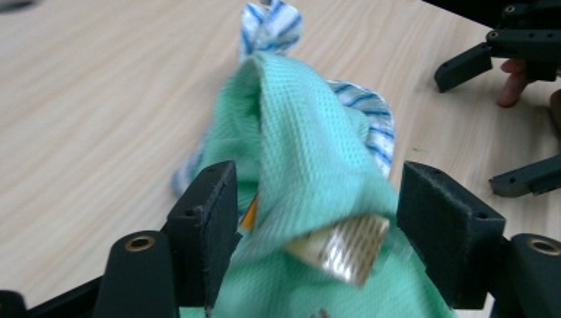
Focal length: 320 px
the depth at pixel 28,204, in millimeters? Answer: 164 mm
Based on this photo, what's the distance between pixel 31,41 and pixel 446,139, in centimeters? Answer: 30.6 cm
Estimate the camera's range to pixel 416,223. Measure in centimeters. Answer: 9.1 cm
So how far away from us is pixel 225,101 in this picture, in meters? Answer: 0.174 m
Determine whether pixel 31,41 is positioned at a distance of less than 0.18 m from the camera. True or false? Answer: false
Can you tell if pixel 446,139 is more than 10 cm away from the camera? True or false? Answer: true
